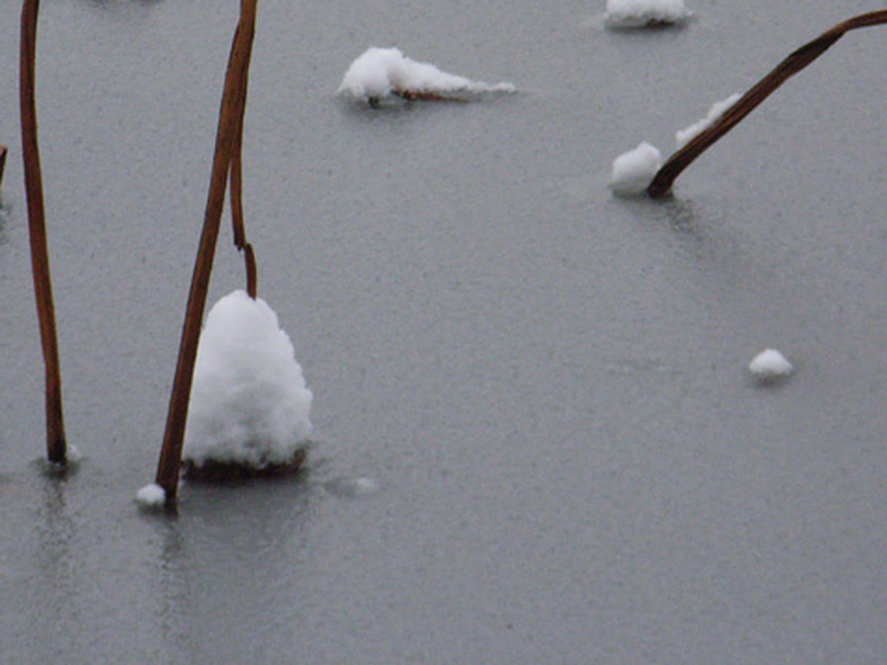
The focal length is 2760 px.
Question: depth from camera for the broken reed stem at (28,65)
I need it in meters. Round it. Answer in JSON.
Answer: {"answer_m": 1.9}

